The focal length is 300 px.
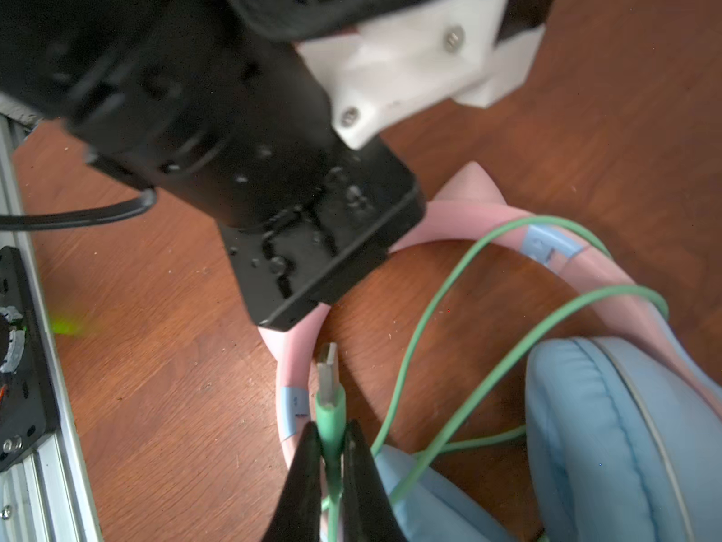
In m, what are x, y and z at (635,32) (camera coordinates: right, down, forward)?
(0.164, -0.135, 0.198)

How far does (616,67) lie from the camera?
0.197 m

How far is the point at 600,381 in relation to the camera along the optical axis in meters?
0.119

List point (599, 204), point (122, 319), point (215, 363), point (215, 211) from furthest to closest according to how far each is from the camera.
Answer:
point (122, 319), point (215, 363), point (599, 204), point (215, 211)

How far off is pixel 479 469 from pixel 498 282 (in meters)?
0.097

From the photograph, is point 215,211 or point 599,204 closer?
point 215,211

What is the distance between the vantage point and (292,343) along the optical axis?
0.532ft

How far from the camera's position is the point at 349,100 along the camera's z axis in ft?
0.308

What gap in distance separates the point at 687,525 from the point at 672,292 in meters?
0.114

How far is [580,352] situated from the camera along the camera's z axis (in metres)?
0.127

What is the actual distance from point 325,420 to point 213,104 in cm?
7.9

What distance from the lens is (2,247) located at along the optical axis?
0.939 feet

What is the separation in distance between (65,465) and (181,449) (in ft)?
0.397

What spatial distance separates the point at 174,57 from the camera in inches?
2.22

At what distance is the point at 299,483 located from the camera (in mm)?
68

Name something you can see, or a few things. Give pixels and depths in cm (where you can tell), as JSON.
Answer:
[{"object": "cable", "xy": [618, 290]}, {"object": "blue earcup", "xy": [618, 446], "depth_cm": 11.0}]

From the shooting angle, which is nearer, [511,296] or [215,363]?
[511,296]

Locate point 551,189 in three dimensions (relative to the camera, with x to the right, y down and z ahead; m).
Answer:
(0.112, -0.046, 0.192)
